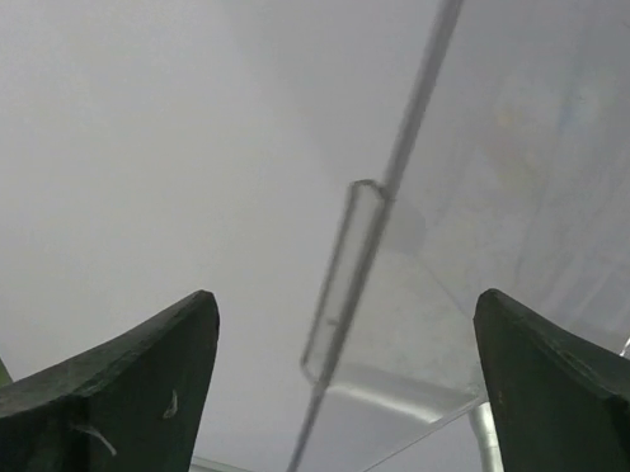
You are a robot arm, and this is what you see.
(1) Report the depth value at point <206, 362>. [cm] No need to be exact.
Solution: 14cm
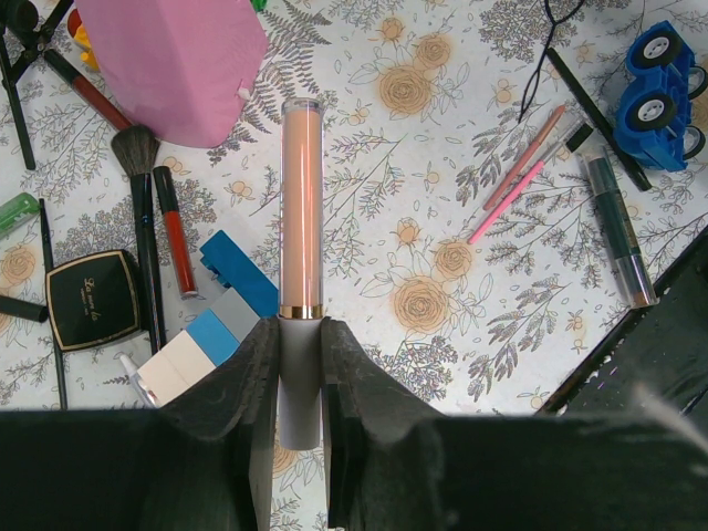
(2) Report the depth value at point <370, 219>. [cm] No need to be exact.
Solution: 36cm
